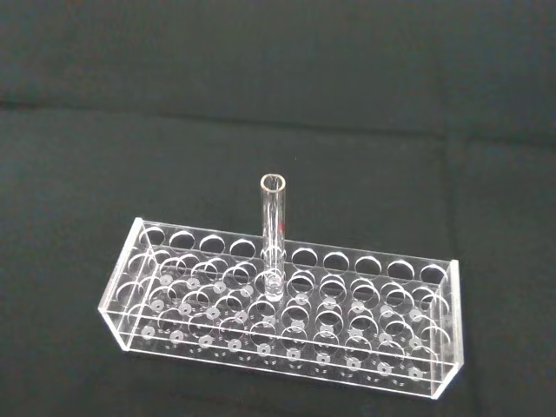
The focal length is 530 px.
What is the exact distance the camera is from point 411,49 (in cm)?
67.0

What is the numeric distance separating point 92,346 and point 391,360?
0.24 m

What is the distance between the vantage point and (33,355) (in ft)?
1.41

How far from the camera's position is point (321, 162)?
55.5 centimetres

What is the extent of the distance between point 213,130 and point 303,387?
29.7 cm

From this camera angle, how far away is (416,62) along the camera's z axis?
0.65 meters

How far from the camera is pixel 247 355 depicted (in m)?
0.42

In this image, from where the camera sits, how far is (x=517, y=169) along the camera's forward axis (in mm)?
546

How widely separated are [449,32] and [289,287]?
17.88 inches

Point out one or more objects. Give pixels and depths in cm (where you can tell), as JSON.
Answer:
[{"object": "test tube", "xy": [272, 240], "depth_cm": 37.8}, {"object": "clear rack", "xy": [287, 317]}]

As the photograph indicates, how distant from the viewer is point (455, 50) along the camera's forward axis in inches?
26.26

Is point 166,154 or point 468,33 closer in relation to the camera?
point 166,154

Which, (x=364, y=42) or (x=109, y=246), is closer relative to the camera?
(x=109, y=246)

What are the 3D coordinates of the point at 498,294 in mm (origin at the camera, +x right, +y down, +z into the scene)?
(187, 73, 460)

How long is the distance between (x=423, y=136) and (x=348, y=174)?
100 millimetres

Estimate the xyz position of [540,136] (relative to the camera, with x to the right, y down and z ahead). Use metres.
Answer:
(0.279, -0.078, 0.574)

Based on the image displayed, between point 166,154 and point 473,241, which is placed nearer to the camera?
point 473,241

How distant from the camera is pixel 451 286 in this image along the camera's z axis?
383 millimetres
